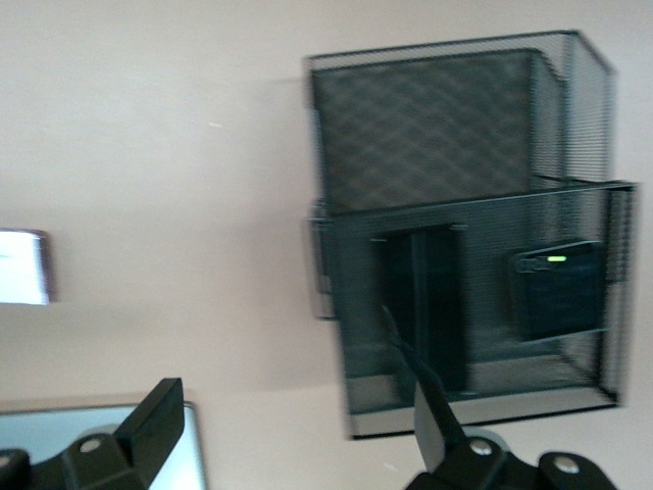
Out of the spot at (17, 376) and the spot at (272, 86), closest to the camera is the spot at (272, 86).
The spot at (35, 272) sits 45.7 centimeters from the camera.
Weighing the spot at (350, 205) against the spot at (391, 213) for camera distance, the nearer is the spot at (391, 213).
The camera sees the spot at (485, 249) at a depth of 33.6 centimeters.
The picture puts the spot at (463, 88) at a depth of 42.4 centimeters.
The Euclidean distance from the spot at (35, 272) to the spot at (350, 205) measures 37.6 centimeters.
